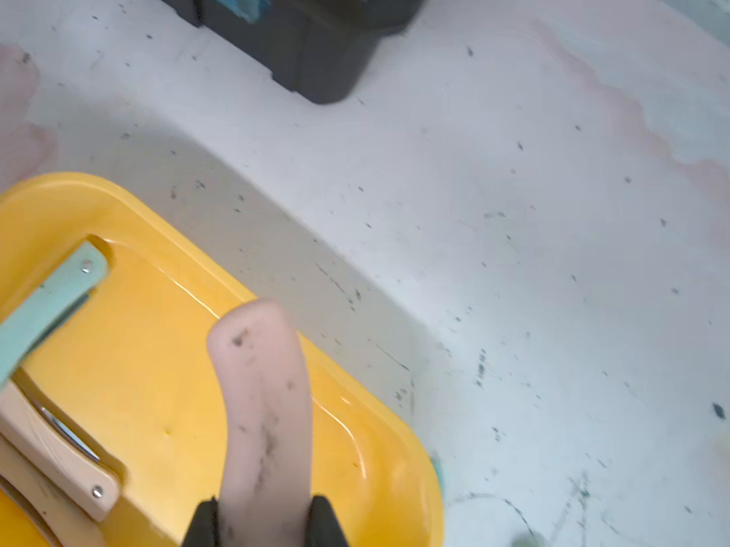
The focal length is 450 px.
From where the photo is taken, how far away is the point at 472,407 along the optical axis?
11.03 inches

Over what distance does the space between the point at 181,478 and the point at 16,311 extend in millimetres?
123

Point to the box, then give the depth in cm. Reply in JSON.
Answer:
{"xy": [49, 184], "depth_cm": 17.2}

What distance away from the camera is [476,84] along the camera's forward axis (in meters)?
0.306

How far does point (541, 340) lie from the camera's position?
0.296 meters

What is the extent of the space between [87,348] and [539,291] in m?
0.265

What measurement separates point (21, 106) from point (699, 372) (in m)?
0.429

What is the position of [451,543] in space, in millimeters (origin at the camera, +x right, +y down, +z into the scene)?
(44, 140, 268)

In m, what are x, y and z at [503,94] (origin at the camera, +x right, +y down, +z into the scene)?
(0.081, -0.104, 0.310)

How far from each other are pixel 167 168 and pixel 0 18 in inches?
5.47

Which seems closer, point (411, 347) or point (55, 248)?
point (55, 248)

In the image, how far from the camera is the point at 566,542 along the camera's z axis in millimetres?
285

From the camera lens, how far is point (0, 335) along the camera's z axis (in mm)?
196

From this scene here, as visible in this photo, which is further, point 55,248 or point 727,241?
point 727,241

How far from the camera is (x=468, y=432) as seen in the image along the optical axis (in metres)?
0.278

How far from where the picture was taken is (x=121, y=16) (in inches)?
9.91

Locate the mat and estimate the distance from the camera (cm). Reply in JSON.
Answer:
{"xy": [589, 226], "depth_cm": 31.3}

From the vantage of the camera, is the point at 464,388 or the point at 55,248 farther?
the point at 464,388

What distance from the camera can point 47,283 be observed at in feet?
0.686
